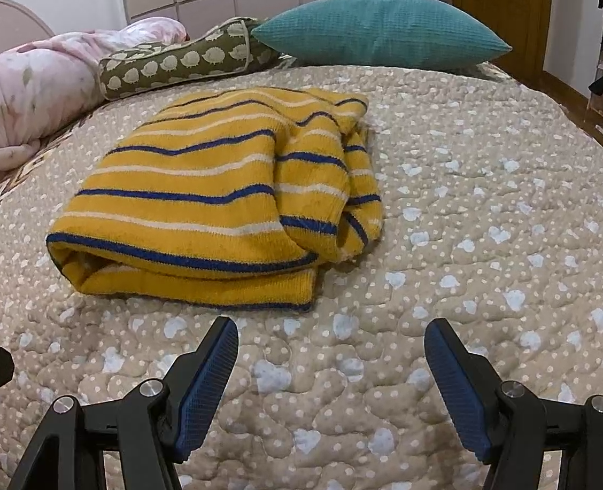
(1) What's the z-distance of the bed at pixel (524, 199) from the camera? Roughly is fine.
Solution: Roughly 8 in
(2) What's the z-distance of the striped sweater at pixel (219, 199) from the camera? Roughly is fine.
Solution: Roughly 7 in
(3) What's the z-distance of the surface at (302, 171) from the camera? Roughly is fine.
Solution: Roughly 7 in
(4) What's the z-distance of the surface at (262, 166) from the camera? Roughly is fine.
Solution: Roughly 7 in
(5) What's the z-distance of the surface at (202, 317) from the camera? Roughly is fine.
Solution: Roughly 7 in
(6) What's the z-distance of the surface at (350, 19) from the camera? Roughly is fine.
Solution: Roughly 17 in
